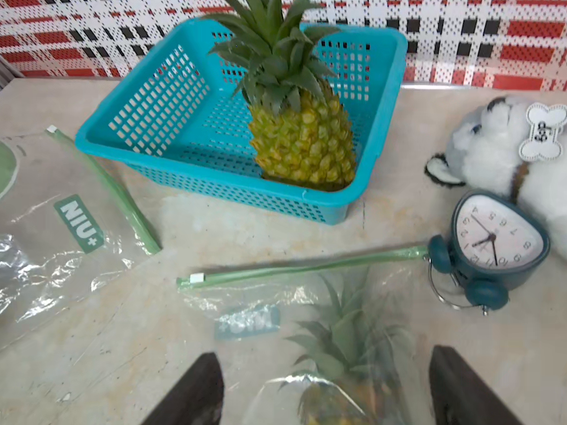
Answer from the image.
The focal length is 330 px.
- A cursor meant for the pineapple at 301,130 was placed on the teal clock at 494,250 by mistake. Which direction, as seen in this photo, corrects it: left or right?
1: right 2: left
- 2
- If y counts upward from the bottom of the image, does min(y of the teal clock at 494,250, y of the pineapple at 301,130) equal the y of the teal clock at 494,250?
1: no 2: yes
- 2
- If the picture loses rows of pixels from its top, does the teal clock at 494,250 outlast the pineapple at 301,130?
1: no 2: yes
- 2
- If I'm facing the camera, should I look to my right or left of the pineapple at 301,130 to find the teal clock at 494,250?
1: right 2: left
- 2
